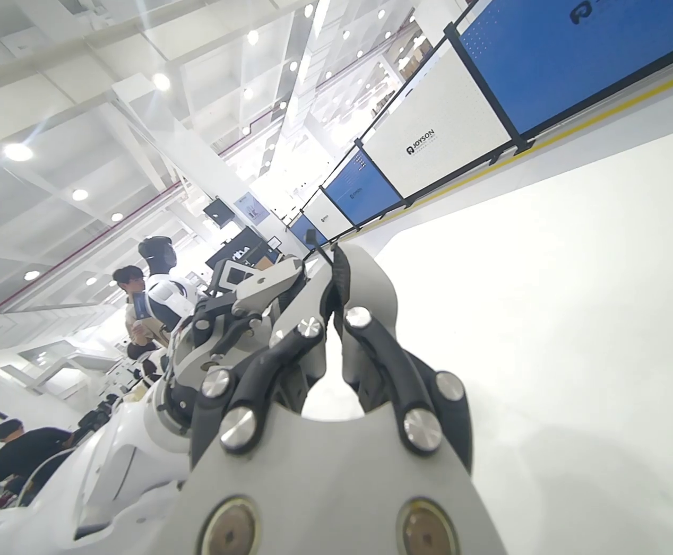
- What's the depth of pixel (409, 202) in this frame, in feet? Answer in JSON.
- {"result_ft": 10.3}
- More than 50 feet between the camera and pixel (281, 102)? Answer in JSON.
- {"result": false}
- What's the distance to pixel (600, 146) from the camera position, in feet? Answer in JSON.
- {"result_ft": 4.3}
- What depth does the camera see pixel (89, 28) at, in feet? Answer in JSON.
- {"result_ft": 13.6}
